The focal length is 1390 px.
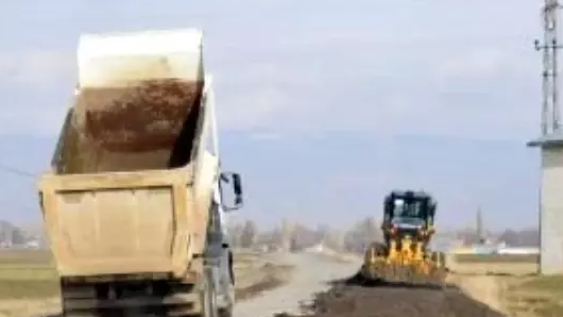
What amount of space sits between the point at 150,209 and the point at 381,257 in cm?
2570

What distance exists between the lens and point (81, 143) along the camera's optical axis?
2527 cm

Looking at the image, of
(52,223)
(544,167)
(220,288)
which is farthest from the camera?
(544,167)

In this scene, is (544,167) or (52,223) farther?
(544,167)

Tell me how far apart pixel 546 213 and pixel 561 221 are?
1.14 m

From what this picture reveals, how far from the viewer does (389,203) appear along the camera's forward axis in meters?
49.1

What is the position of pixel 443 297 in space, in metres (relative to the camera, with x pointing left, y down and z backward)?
(-4.56, 3.90, -39.06)

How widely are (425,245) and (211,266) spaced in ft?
72.3

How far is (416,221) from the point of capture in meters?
48.4

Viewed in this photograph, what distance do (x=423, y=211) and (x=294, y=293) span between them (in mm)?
5524

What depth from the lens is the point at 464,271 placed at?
7478cm

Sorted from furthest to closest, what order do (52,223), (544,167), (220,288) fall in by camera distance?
(544,167)
(220,288)
(52,223)

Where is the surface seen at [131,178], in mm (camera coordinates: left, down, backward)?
(2495, 326, -23010)

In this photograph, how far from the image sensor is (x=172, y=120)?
25.9 m

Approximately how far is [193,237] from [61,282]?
99.6 inches

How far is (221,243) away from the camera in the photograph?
1101 inches

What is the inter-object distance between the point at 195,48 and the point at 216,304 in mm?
5368

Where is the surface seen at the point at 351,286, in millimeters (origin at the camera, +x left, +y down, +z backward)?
(-2389, 4394, -47592)

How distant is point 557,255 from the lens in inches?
2814

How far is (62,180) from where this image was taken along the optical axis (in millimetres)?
23185

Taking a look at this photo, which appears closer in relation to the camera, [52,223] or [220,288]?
[52,223]

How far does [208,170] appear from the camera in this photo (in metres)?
25.5
